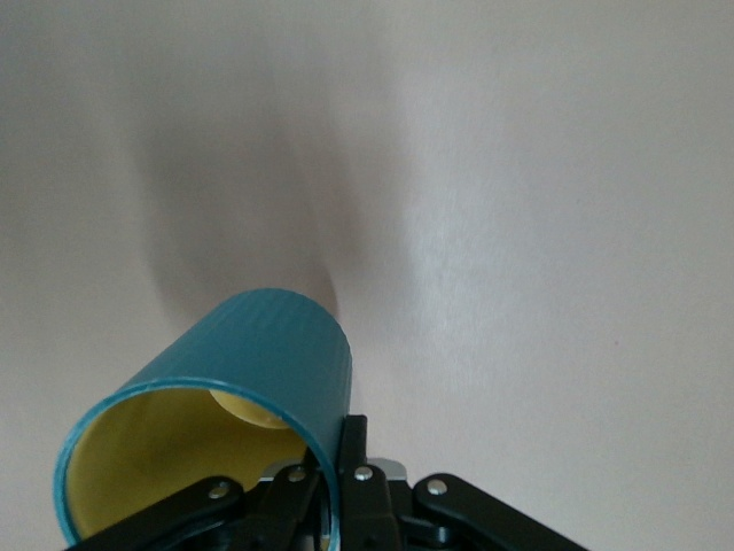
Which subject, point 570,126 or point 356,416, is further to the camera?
point 570,126

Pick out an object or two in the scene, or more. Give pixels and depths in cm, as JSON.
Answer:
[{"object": "cup", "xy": [241, 390], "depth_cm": 11.4}]

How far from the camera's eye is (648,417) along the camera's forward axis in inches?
10.09

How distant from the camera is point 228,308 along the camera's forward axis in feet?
0.55

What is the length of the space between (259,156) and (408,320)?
0.12 meters

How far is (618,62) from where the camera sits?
216 millimetres

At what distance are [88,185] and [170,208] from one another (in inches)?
1.70

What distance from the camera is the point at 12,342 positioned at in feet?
0.81

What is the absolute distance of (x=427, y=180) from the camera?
22.8cm

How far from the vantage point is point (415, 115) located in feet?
0.72

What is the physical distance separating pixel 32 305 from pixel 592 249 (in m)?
0.30

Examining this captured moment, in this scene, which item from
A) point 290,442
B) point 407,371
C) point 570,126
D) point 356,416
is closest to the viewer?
point 356,416

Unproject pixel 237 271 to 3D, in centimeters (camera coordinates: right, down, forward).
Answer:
(-7.0, -0.3, 23.7)

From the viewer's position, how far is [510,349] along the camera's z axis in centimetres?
24.7

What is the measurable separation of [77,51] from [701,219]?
12.91 inches

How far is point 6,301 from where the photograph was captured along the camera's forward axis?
0.789 ft

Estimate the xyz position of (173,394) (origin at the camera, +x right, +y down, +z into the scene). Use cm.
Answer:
(-8.1, 4.9, 18.3)

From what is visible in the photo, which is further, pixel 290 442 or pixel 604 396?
pixel 604 396
